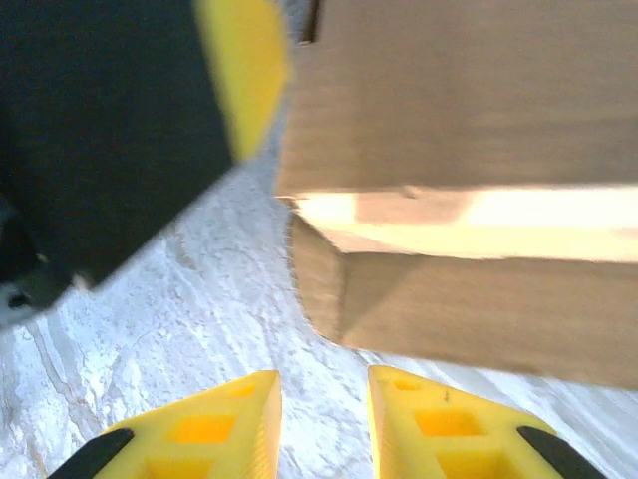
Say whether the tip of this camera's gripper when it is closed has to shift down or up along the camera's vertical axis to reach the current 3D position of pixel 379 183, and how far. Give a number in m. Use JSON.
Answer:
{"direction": "up", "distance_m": 0.051}

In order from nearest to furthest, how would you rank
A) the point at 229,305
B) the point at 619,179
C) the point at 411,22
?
1. the point at 619,179
2. the point at 411,22
3. the point at 229,305

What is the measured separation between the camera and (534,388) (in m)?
0.128

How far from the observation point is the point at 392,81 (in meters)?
0.108

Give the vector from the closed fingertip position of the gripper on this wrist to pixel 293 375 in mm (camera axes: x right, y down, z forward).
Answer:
(-12, 21, 68)

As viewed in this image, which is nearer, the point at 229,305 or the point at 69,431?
the point at 229,305

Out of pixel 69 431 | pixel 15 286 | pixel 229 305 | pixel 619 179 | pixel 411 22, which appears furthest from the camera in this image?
pixel 69 431

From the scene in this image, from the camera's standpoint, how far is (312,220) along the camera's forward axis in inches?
4.96

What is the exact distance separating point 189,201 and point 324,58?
7.4 cm

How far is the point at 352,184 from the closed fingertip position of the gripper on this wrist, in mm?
53

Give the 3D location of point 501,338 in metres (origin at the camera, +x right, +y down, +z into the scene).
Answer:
(0.063, 0.034, 0.135)

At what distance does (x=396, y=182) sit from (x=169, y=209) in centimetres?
5.9

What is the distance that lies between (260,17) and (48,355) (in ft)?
0.750

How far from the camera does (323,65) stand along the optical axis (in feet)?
0.388

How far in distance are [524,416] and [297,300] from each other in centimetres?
11.0

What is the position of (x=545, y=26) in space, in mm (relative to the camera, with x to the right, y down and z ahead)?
(55, -52, 94)

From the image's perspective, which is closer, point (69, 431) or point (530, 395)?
point (530, 395)

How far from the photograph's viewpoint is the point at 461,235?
0.397ft

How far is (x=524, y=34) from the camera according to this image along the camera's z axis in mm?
96

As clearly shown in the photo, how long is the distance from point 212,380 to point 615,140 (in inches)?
6.61

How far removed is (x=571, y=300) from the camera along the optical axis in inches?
5.09

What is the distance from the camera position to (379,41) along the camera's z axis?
112 mm

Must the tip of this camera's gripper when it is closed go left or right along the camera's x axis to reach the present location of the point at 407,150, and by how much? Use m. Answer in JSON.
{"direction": "right", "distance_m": 0.022}

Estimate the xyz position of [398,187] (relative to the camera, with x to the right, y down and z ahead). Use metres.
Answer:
(0.020, -0.014, 0.102)

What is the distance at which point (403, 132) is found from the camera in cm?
10.4

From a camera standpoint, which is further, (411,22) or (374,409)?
(411,22)

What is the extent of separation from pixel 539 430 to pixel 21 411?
0.862 feet
